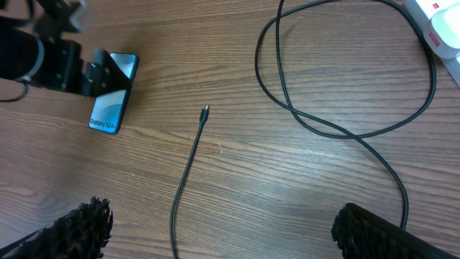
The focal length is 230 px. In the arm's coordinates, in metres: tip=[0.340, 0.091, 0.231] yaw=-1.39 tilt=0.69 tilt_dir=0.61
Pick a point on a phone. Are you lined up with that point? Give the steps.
Phone: at (111, 103)
Spot straight below the gripper: (285, 185)
Offset right in the picture ~ -0.320 m
Offset up in the picture ~ 0.145 m
Picture right, in the arm's axes = (cos(yaw), sin(yaw)) = (cos(-1.39), sin(-1.39)) = (0.180, -0.984)
Picture up, in the arm's axes = (-sin(yaw), cos(yaw)) = (0.984, 0.180)
Move = offset right * picture right + offset up * picture up = -0.320 * (0.180, -0.984) + 0.145 * (0.984, 0.180) = (0.085, 0.341) m
Target = tip + move = (0.340, 0.091) + (0.085, 0.341) = (0.425, 0.432) m
Length of the move = sqrt(0.085**2 + 0.341**2) = 0.351 m
Lined up (within 0.02 m)? 0.351 >= 0.02, so no
